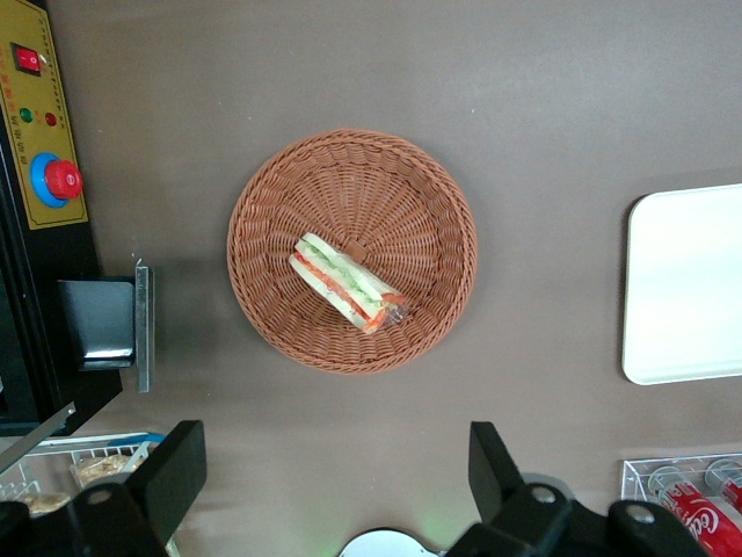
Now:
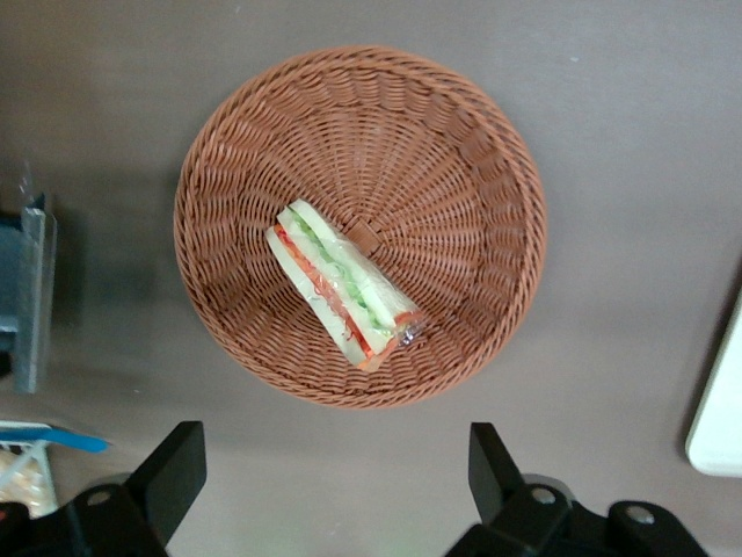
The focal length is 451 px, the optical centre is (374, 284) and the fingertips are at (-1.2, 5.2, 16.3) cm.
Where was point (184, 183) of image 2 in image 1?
[232, 234]
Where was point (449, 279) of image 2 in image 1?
[419, 270]
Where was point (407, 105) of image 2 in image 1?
[368, 159]
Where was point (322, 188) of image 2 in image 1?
[322, 222]
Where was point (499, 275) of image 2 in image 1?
[451, 261]
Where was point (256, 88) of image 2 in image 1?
[271, 167]
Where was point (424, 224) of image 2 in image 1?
[395, 235]
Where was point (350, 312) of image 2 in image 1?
[352, 296]
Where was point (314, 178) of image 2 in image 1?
[315, 216]
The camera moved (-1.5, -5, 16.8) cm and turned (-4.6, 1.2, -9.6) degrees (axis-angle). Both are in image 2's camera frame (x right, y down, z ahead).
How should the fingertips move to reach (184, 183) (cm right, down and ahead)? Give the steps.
In image 1: (232, 234)
Lens distortion: small
With the camera's turn undone = (232, 234) rotated by (4.6, -1.2, 9.6) degrees = (233, 172)
Parallax in x = 233 - 184 = 49 px
Pixels from centre = 233 - 374 = -141 px
Depth = (focal length × move right - pixels from centre × move ahead) / parallax = (451 × (-1.5) - (-141) × 16.8) / 49 = (-676.5 - (-2368.8)) / 49 = 1692.3 / 49 = 34.5 cm
Right of the camera = (x - centre x) × depth / focal length = (184 - 374) × 34.5 / 451 = -14.5 cm
Down from the camera = (y - centre y) × depth / focal length = (183 - 284) × 34.5 / 451 = -7.7 cm
From the fingertips = (right, down, depth) - fingertips = (-14.5, -7.7, 34.5) - (-1.2, 5.2, 16.3) = (-13.3, -12.9, 18.2) cm
Would the fingertips close on that exact spot? no
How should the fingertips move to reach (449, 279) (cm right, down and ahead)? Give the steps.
In image 1: (419, 270)
Lens distortion: small
With the camera's turn undone = (419, 270) rotated by (4.6, -1.2, 9.6) degrees = (414, 241)
Parallax in y = 241 - 279 = -38 px
Pixels from centre = 241 - 284 = -43 px
Depth = (focal length × move down - pixels from centre × move ahead) / parallax = (451 × (-5) - (-43) × 16.8) / (-38) = (-2255 - (-722.4)) / (-38) = -1532.6 / (-38) = 40.3 cm
Right of the camera = (x - centre x) × depth / focal length = (449 - 374) × 40.3 / 451 = 6.7 cm
Down from the camera = (y - centre y) × depth / focal length = (279 - 284) × 40.3 / 451 = -0.4 cm
From the fingertips = (right, down, depth) - fingertips = (6.7, -0.4, 40.3) - (-1.2, 5.2, 16.3) = (7.9, -5.6, 24.0) cm
Would the fingertips close on that exact spot? no
